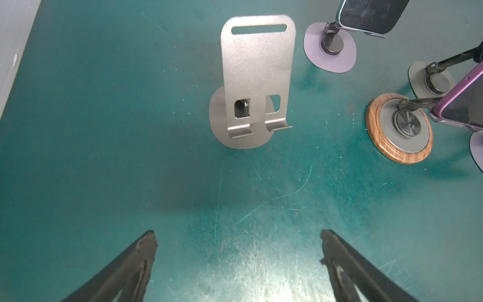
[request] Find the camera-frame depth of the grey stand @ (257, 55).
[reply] approx. 5.1 in
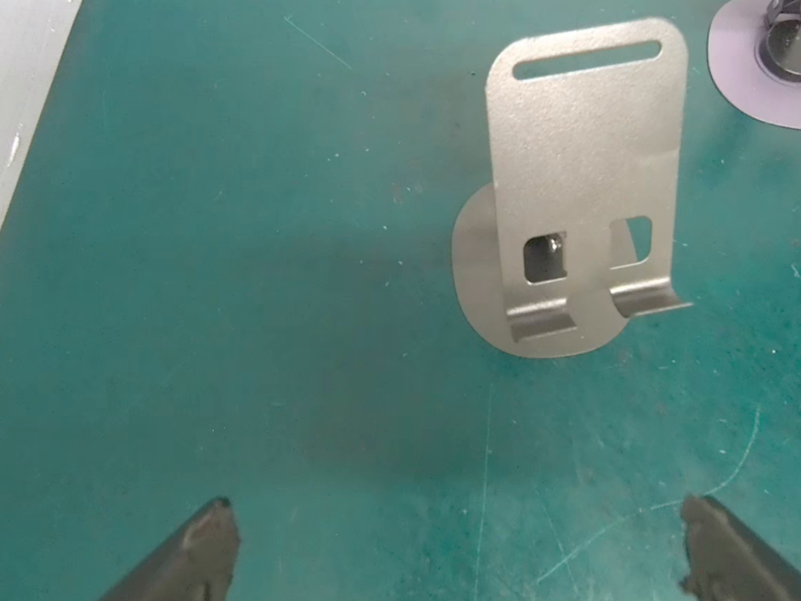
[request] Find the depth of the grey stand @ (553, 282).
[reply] approx. 6.1 in
